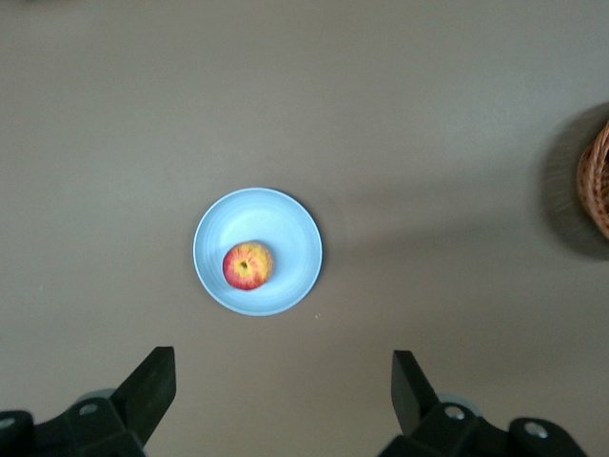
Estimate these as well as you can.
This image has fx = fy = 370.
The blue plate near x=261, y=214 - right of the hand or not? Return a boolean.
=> False
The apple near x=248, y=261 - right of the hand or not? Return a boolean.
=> False
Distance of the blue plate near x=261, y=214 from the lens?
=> 0.58 m.
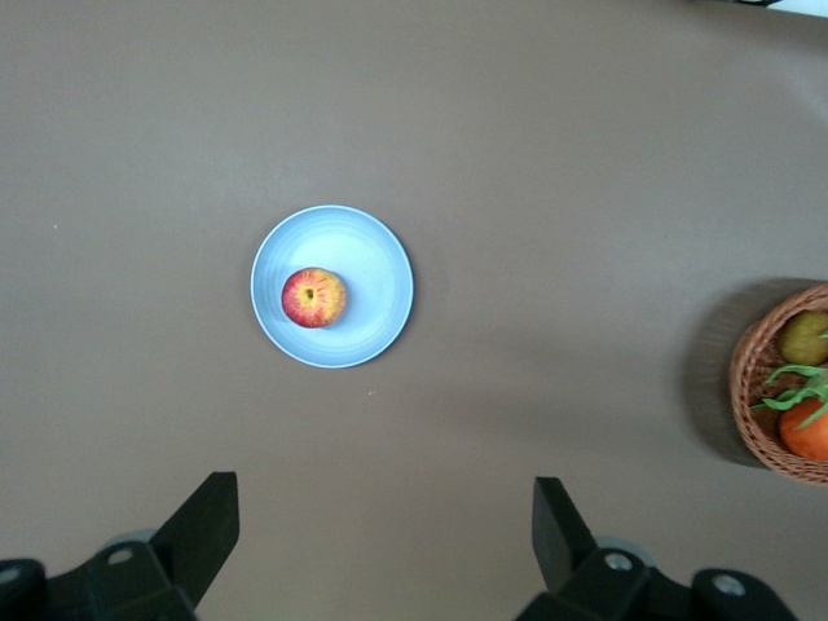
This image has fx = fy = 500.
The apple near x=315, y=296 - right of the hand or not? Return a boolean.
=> False
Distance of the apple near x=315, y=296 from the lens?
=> 0.57 m.
